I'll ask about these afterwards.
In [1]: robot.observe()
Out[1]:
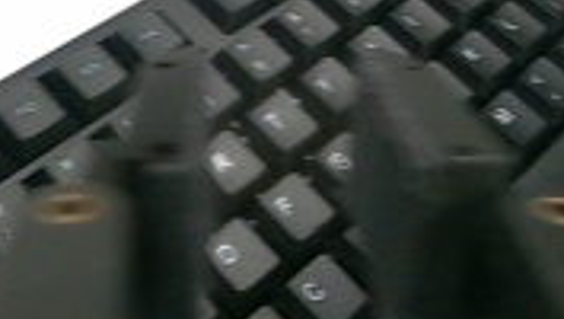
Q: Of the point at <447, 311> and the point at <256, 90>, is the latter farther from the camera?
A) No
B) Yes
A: B)
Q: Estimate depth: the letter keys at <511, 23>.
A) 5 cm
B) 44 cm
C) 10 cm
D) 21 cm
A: D)
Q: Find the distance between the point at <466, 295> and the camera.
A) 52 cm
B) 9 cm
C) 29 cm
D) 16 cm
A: B)
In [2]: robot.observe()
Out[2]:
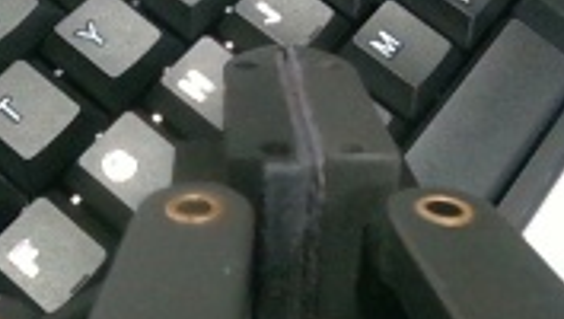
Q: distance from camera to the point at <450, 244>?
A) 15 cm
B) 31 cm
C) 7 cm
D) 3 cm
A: C)
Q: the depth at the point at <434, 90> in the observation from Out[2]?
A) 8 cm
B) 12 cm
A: B)
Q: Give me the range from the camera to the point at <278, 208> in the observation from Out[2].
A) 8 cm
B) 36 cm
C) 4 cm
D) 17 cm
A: A)
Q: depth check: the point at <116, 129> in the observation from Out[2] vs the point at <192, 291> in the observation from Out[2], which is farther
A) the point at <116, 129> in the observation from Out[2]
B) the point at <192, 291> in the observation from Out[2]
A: A)
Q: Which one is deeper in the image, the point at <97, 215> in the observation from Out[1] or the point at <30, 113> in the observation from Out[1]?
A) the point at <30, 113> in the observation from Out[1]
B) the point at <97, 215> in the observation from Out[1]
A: A)
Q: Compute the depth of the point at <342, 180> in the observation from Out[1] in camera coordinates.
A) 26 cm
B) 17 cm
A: B)
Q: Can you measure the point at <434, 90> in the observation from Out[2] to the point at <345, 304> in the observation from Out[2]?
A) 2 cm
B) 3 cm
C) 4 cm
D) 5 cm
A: D)
